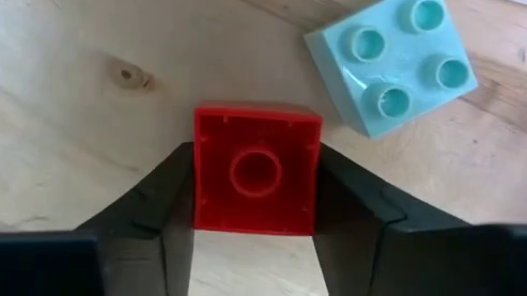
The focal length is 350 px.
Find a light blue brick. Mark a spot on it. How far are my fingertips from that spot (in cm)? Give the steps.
Where the fingertips would meet: pixel (255, 161), depth ≈ 10.9 cm
Light blue brick: pixel (392, 56), depth ≈ 8.2 cm
Forward = object depth − fingertip depth = 8.2 − 10.9 = -2.7 cm
Right of the fingertips ≈ 3.0 cm
Down from the fingertips ≈ -2.9 cm
Straight-line distance = √(forward² + right² + down²) = √((-2.7)² + 3.0² + (-2.9)²) = 5.0 cm
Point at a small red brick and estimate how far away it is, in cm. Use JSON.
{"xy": [254, 168], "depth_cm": 8.7}
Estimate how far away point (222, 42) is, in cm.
10.0
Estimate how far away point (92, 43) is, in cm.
10.0
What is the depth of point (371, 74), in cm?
8.3
